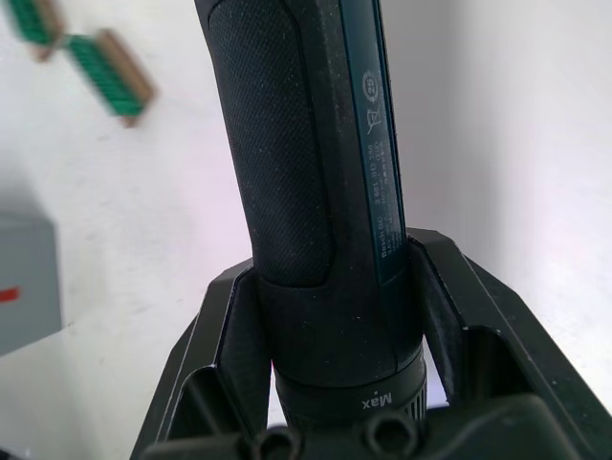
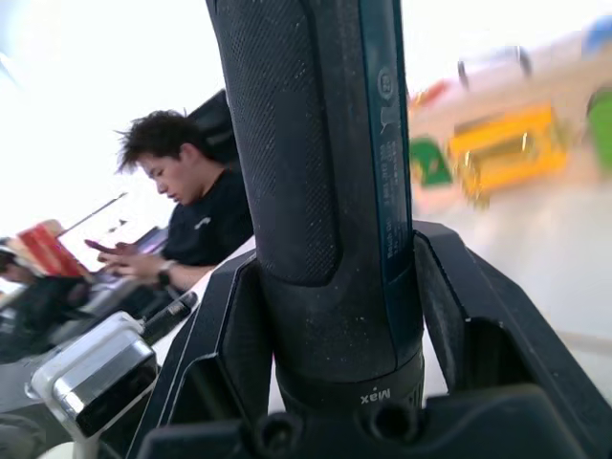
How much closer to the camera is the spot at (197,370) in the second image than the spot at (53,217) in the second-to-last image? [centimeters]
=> 16.1 centimeters
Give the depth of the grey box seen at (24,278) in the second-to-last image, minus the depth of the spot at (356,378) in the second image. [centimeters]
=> 14.1 centimeters
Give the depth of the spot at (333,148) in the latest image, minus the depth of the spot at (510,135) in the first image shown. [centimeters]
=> -5.8 centimeters
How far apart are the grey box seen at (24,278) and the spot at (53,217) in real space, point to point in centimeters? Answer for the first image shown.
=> 4.0 centimeters
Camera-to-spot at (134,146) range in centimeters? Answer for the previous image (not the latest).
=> 18.7 centimeters
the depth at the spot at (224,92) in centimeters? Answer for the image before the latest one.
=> 7.3 centimeters
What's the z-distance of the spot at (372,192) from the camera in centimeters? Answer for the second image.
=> 6.8 centimeters
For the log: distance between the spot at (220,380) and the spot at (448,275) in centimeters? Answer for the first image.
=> 4.4 centimeters
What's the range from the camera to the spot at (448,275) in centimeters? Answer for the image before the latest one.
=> 6.9 centimeters
